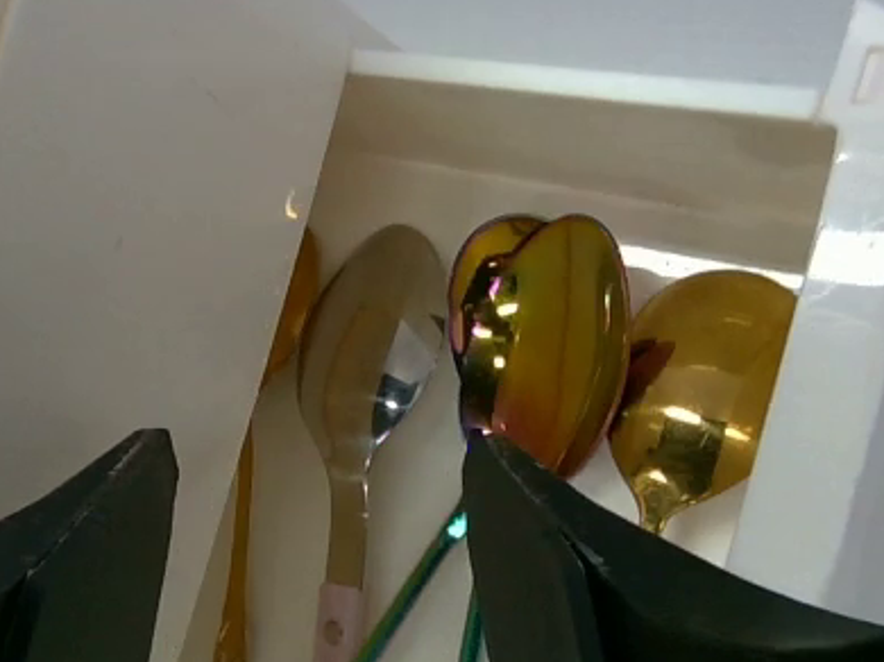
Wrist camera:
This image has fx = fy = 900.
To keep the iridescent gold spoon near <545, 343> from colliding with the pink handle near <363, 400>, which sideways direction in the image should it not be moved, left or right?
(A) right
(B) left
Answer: (B) left
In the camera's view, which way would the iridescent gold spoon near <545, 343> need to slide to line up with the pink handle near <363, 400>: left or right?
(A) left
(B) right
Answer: (A) left
